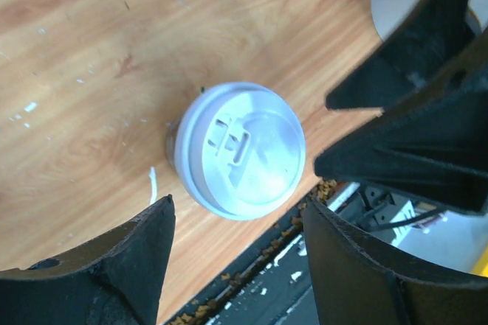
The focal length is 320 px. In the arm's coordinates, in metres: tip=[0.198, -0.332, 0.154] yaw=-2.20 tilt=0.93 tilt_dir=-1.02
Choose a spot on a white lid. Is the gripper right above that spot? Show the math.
White lid: pixel (239, 158)
Spot straight below the gripper: (204, 192)
Error right in the picture ≈ 0.020 m
Error up in the picture ≈ 0.021 m
Picture right, in the arm's axes = (cos(yaw), sin(yaw)) = (cos(-2.20), sin(-2.20)) = (-0.589, -0.808)
Picture up, in the arm's axes = (-sin(yaw), cos(yaw)) = (0.808, -0.589)
Move = error right × picture right + error up × picture up = 0.020 × (-0.589, -0.808) + 0.021 × (0.808, -0.589) = (0.005, -0.029) m
Target = tip + move = (0.198, -0.332) + (0.005, -0.029) = (0.203, -0.361) m
Length of the move = √(0.005² + (-0.029)²) = 0.029 m
Lined up (within 0.02 m)? 0.029 ≥ 0.02, so no
